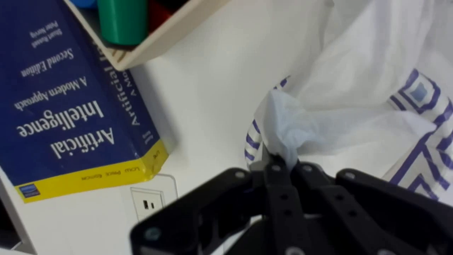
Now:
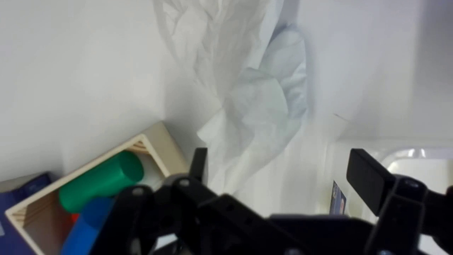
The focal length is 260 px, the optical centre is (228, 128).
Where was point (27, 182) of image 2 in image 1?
out of view
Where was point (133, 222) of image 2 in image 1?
on the gripper
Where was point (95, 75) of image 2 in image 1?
out of view
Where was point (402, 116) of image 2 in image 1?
out of view
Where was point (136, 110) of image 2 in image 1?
out of view
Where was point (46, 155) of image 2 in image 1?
out of view
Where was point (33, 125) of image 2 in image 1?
out of view
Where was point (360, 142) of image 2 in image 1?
out of view
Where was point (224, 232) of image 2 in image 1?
on the gripper
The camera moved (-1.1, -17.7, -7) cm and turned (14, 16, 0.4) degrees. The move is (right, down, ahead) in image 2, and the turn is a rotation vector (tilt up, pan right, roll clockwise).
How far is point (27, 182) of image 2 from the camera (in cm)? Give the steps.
In image 1: out of view, so can't triangulate
Depth by eye: about 24.2 cm
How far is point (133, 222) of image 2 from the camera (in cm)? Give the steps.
In image 1: it moves with the camera, so can't triangulate
Depth by eye: about 8.9 cm
